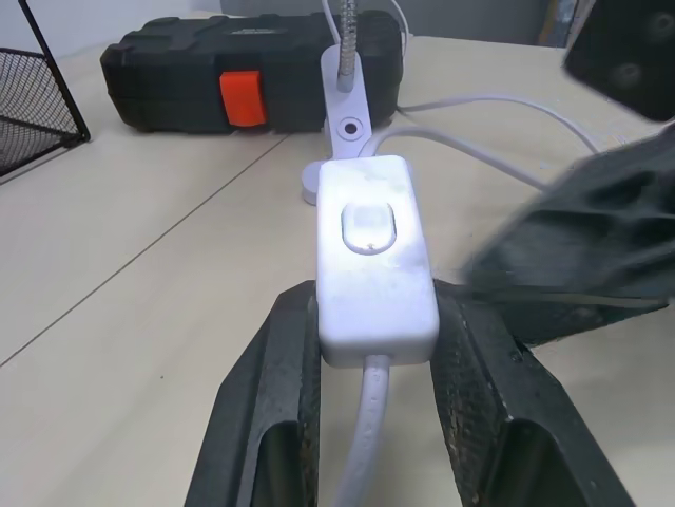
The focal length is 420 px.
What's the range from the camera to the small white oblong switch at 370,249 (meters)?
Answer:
In camera coordinates, the small white oblong switch at 370,249 has a depth of 0.086 m.
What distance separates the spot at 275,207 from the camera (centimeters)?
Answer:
The depth of the spot at 275,207 is 27.1 cm.
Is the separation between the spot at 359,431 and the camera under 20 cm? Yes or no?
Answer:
yes
